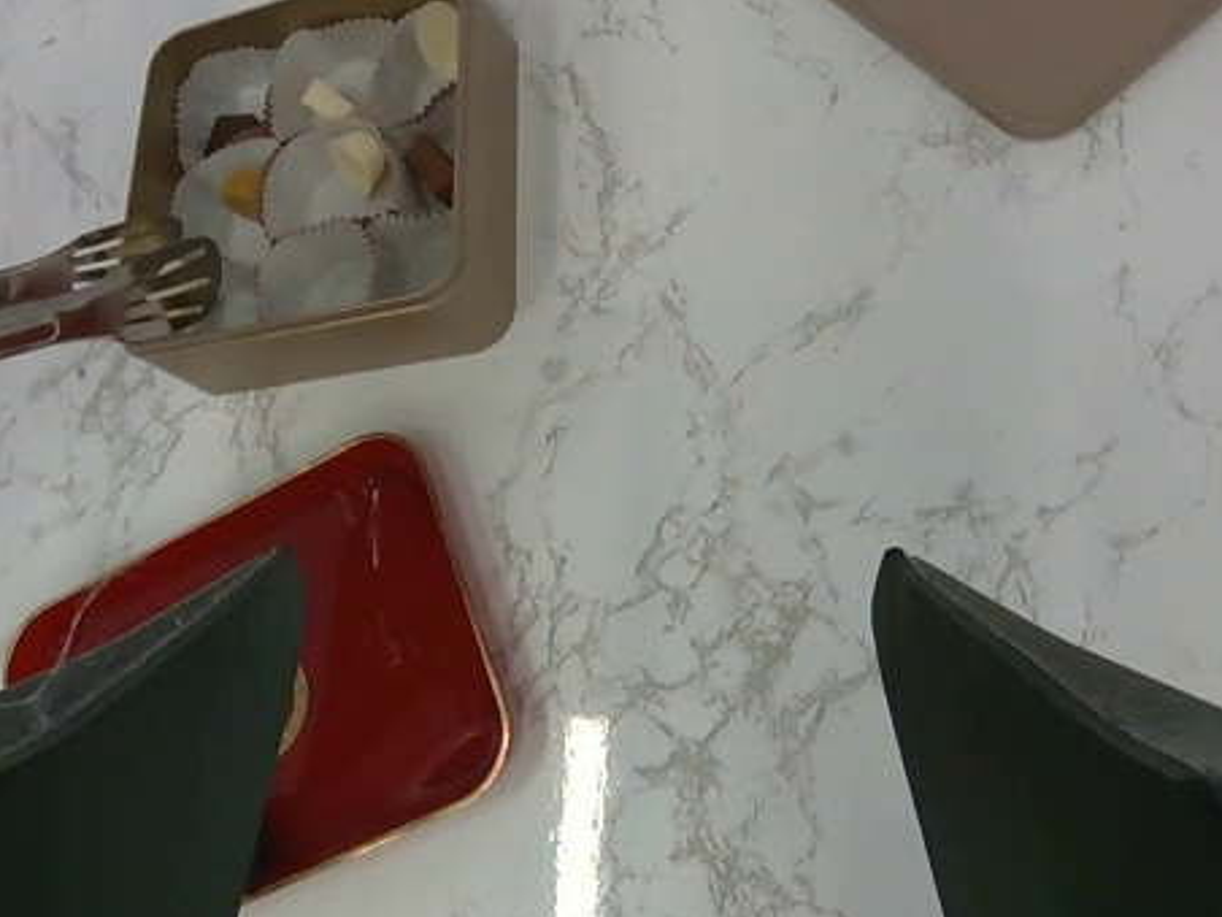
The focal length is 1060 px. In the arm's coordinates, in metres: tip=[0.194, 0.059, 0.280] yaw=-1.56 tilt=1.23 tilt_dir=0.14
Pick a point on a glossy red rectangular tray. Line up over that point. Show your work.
Glossy red rectangular tray: pixel (398, 729)
Spot straight below the gripper: (843, 722)
Gap right in the picture ~ -0.183 m
Gap up in the picture ~ 0.003 m
Picture right, in the arm's axes = (cos(yaw), sin(yaw)) = (cos(-1.56), sin(-1.56)) = (0.011, -1.000)
Picture up, in the arm's axes = (-sin(yaw), cos(yaw)) = (1.000, 0.011)
Move = gap right * picture right + gap up * picture up = -0.183 * (0.011, -1.000) + 0.003 * (1.000, 0.011) = (0.001, 0.183) m
New position = tip + move = (0.194, 0.059) + (0.001, 0.183) = (0.195, 0.242) m
Length of the move = sqrt(0.001**2 + 0.183**2) = 0.183 m
Lined up already (within 0.02 m)? 0.183 >= 0.02, so no
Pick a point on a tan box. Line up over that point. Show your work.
Tan box: pixel (458, 315)
Spot straight below the gripper: (843, 722)
Gap right in the picture ~ -0.146 m
Gap up in the picture ~ 0.174 m
Picture right, in the arm's axes = (cos(yaw), sin(yaw)) = (cos(-1.56), sin(-1.56)) = (0.011, -1.000)
Picture up, in the arm's axes = (-sin(yaw), cos(yaw)) = (1.000, 0.011)
Move = gap right * picture right + gap up * picture up = -0.146 * (0.011, -1.000) + 0.174 * (1.000, 0.011) = (0.172, 0.148) m
New position = tip + move = (0.194, 0.059) + (0.172, 0.148) = (0.366, 0.207) m
Length of the move = sqrt(0.172**2 + 0.148**2) = 0.227 m
Lined up already (within 0.02 m)? 0.227 >= 0.02, so no
